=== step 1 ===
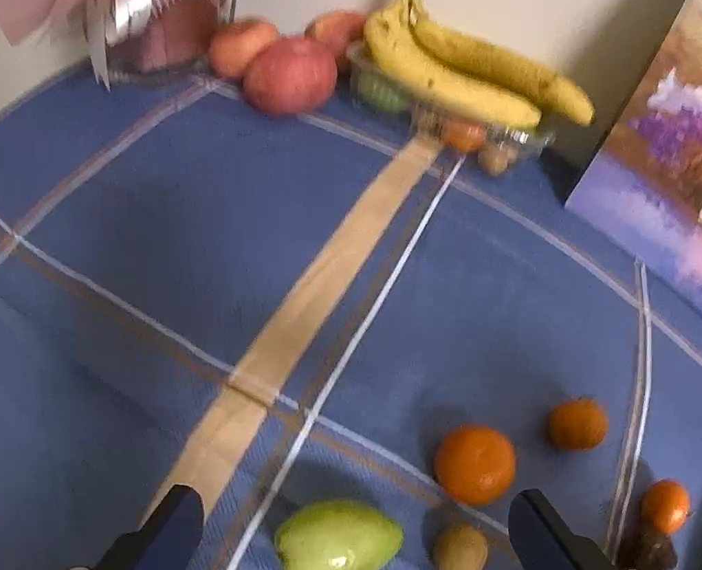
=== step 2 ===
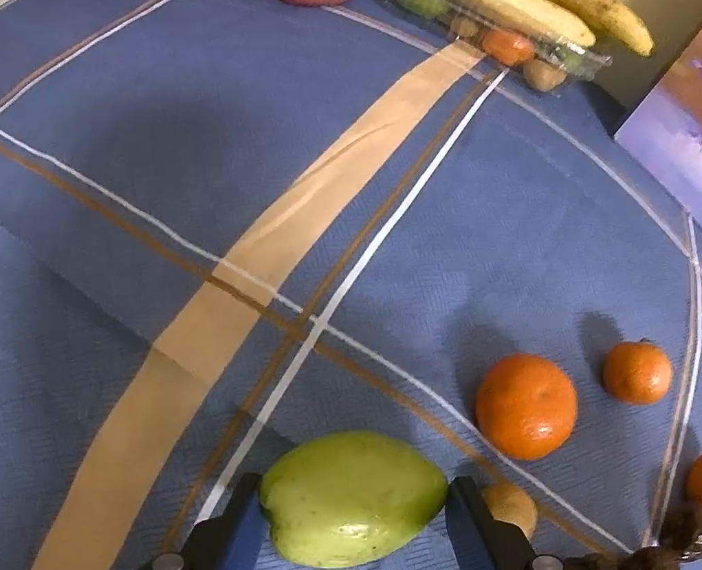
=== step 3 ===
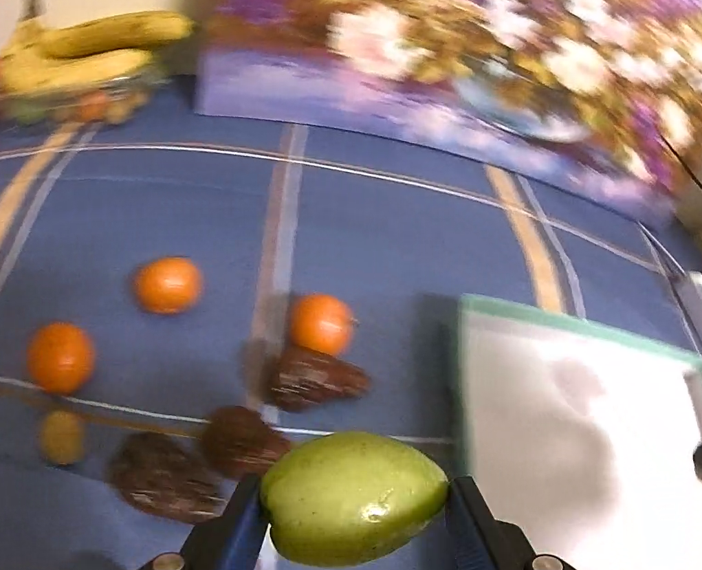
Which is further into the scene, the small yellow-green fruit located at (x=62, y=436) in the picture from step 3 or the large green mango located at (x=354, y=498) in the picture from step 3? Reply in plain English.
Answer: My answer is the small yellow-green fruit.
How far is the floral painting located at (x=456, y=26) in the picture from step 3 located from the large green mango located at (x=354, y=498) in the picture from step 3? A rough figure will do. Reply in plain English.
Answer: 15 inches or so.
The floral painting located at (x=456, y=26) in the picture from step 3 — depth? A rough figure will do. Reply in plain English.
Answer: That's 13 inches.
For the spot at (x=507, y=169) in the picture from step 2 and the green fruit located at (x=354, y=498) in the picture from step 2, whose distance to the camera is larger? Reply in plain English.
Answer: That's the spot at (x=507, y=169) in the picture from step 2.
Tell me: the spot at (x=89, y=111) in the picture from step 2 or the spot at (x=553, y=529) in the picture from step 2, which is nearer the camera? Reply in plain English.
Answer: The nearer one is the spot at (x=553, y=529) in the picture from step 2.
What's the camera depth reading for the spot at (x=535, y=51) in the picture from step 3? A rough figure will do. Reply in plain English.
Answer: Estimated at 13 inches.
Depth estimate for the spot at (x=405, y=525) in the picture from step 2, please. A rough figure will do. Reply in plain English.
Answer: Estimated at 4 inches.
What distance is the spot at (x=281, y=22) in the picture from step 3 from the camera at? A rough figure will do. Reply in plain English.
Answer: About 13 inches from the camera.
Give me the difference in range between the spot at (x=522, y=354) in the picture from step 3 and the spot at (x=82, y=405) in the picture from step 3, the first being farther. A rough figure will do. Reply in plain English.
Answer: 3 inches more distance.
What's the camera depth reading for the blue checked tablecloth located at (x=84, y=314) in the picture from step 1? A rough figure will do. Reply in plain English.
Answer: Somewhere near 8 inches.
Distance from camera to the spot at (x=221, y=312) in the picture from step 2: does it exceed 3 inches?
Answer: Yes
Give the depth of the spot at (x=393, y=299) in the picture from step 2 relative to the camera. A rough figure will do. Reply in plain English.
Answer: 6 inches.
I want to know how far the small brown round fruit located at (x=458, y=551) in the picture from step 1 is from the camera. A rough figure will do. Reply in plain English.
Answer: Depth: 6 inches.
